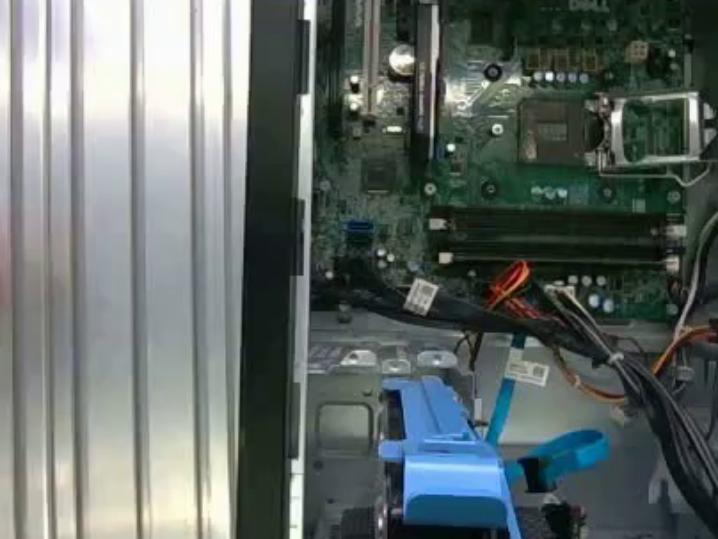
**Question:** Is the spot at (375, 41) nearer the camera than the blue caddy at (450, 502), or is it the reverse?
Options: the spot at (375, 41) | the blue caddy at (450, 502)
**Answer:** the blue caddy at (450, 502)

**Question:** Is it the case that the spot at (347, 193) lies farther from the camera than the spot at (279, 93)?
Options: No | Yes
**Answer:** Yes

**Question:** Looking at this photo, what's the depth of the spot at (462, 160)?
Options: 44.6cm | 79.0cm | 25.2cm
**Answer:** 44.6cm

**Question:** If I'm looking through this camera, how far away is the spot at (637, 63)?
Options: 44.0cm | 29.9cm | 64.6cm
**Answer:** 44.0cm

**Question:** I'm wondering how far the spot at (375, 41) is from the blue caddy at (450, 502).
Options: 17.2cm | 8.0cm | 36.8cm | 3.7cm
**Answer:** 36.8cm

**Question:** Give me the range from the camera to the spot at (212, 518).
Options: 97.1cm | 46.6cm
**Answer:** 46.6cm

